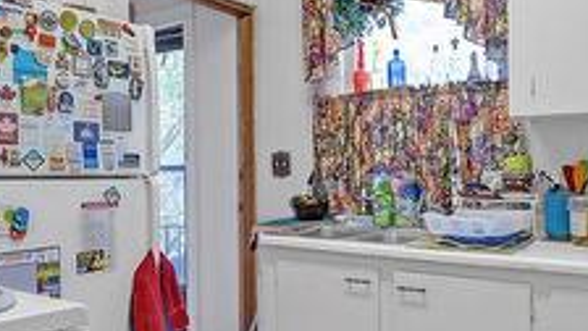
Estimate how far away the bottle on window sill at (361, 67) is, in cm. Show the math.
Endpoints: (360, 40), (360, 93)
True span ≈ 27.3 cm
Span in pixels = 93 - 40 = 53 px
Focal length ≈ 570 px
Depth = focal length * true span / span in pixels = 570 * 27.3 / 53 = 293.6 cm
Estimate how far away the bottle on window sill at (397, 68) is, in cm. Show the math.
Endpoints: (396, 48), (396, 88)
True span ≈ 19.3 cm
Span in pixels = 88 - 48 = 40 px
Depth = focal length * true span / span in pixels = 570 * 19.3 / 40 = 275.0 cm
